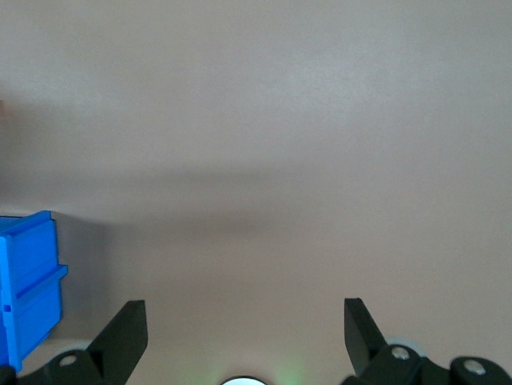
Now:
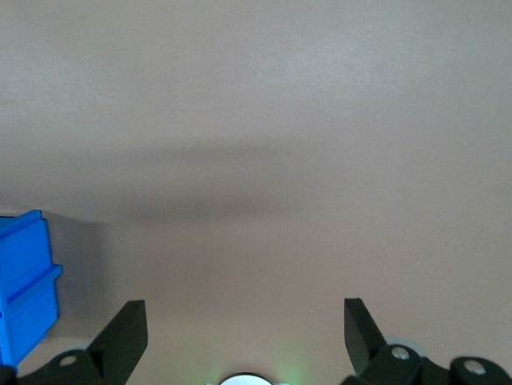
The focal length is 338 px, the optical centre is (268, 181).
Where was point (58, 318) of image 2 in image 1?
[61, 318]
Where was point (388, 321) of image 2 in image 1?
[384, 325]
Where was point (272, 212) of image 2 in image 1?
[273, 216]
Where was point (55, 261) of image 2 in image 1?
[61, 261]
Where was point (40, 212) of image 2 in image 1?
[49, 212]
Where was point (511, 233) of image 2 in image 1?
[501, 238]
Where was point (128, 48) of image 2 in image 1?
[141, 59]
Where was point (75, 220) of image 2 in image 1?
[82, 221]
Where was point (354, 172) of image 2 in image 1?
[351, 178]
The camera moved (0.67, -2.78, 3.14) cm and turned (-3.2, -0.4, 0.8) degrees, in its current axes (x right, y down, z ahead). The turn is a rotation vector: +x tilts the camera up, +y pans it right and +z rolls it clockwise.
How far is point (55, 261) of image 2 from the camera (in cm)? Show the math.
In image 1: (61, 261)
Lens distortion: small
Without the rotation = (61, 261) rotated by (3.2, 0.4, -0.8) degrees = (68, 244)
Disparity in y = 244 − 261 = -17 px
Pixels from centre = 244 − 181 = 63 px
Depth = (focal length × move down − pixels from centre × move ahead) ÷ disparity = (338 × (-2.78) − 63 × 3.14) ÷ (-17) = (-939.64 − 197.82) ÷ (-17) = -1137.46 ÷ (-17) = 66.9 cm
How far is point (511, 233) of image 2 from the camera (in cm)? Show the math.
In image 1: (501, 238)
Lens distortion: small
Without the rotation = (501, 238) rotated by (3.2, 0.4, -0.8) degrees = (503, 216)
Disparity in y = 216 − 233 = -17 px
Pixels from centre = 216 − 181 = 35 px
Depth = (focal length × move down − pixels from centre × move ahead) ÷ disparity = (338 × (-2.78) − 35 × 3.14) ÷ (-17) = (-939.64 − 109.9) ÷ (-17) = -1049.54 ÷ (-17) = 61.7 cm
